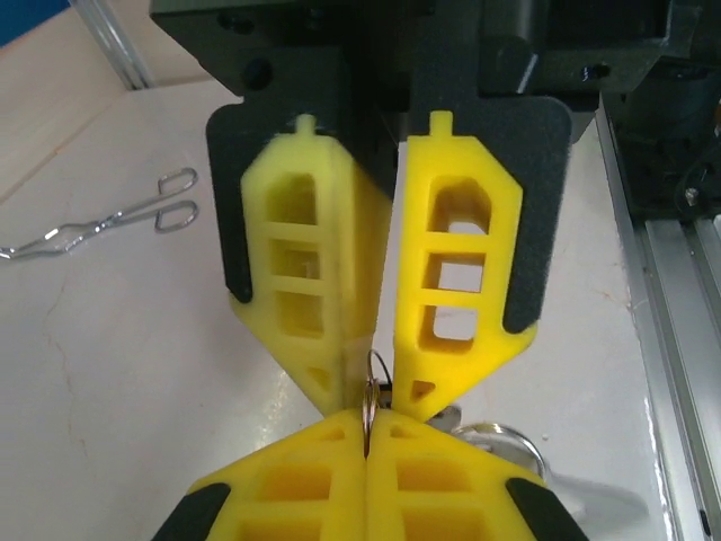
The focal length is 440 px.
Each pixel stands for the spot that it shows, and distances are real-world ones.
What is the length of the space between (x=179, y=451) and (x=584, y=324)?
26.6cm

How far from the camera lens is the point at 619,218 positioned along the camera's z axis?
1.065 feet

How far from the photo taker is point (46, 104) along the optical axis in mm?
664

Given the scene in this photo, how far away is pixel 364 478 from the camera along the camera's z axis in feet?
0.22

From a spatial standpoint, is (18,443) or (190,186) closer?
(18,443)

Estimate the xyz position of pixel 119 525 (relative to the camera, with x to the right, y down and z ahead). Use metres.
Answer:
(-0.140, 0.149, 0.255)

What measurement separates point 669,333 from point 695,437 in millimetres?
63

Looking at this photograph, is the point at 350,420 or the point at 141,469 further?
the point at 141,469

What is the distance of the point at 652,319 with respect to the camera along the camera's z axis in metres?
0.27

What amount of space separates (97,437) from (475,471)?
315 millimetres

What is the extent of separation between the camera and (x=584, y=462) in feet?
0.73

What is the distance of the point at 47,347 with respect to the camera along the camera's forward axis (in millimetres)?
369

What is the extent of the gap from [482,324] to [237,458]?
0.768 ft

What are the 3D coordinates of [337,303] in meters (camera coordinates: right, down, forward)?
(-0.005, 0.007, 0.087)

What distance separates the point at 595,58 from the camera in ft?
0.28

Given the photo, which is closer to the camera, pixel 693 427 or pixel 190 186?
pixel 693 427

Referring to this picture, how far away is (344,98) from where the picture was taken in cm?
8.0

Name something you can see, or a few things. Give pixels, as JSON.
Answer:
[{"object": "keyring", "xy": [370, 407]}]
